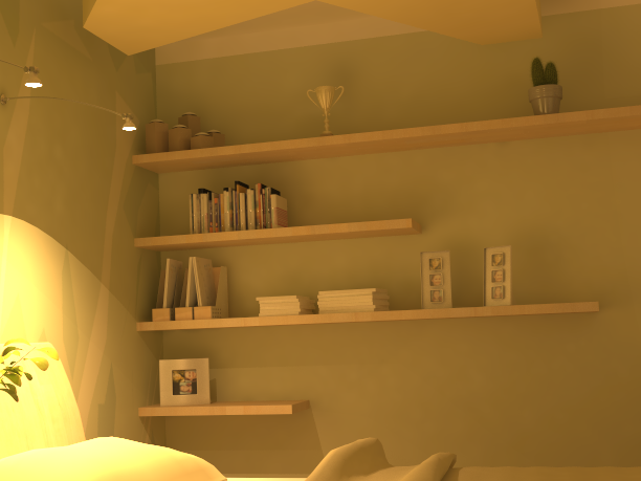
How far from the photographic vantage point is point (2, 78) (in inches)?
135

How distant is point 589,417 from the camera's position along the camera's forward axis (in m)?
4.11

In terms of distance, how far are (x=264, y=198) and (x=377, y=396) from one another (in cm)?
107

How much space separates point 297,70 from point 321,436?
70.1 inches

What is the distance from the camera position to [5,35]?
3.46 m

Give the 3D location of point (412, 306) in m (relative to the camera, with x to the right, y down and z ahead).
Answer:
(0.43, 0.31, 4.35)

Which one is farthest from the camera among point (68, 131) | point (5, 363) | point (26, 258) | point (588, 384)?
point (588, 384)

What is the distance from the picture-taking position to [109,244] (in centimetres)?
415

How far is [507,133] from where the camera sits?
413 centimetres

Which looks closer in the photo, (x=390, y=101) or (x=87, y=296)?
(x=87, y=296)

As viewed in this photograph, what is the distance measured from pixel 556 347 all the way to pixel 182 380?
68.1 inches

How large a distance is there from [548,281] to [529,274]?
9cm

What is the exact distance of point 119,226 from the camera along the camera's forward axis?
4.27 m

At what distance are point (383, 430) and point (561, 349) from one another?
35.1 inches

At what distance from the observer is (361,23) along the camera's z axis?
4.53 metres

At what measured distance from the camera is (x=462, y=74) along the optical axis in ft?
14.4

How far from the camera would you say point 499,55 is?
435 cm

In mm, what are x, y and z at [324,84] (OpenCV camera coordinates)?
(17, -760, 4554)

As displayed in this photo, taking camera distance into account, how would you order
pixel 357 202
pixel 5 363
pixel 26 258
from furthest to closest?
pixel 357 202, pixel 26 258, pixel 5 363

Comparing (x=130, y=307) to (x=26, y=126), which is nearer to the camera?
(x=26, y=126)

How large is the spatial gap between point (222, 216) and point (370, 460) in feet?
5.51

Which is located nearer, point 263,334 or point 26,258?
point 26,258

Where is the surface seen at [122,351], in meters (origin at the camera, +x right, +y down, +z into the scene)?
(-0.90, 0.51, 4.20)
